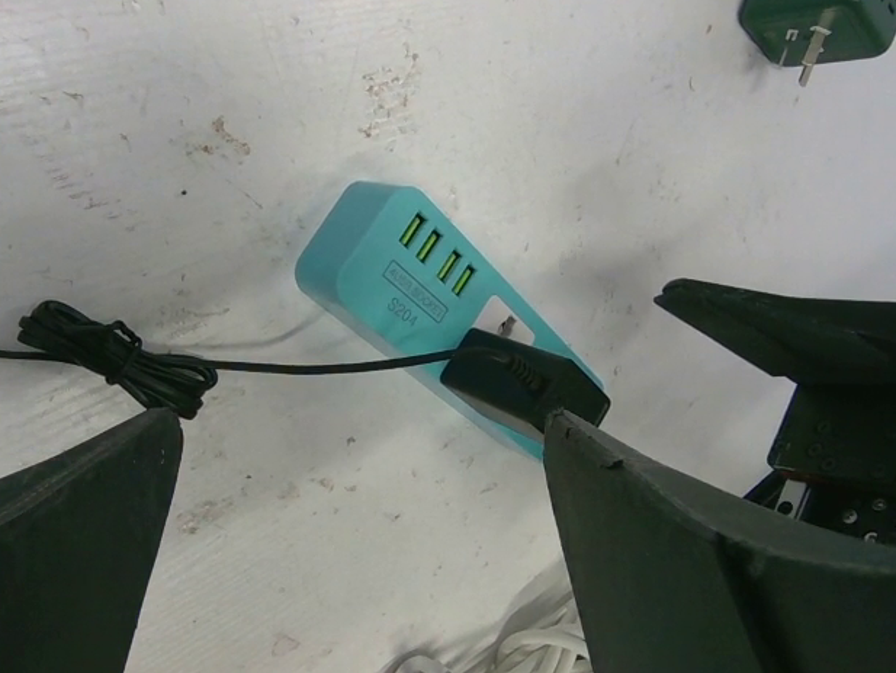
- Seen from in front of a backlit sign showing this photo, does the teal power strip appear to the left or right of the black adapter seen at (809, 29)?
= left
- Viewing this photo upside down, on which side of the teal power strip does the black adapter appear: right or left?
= left
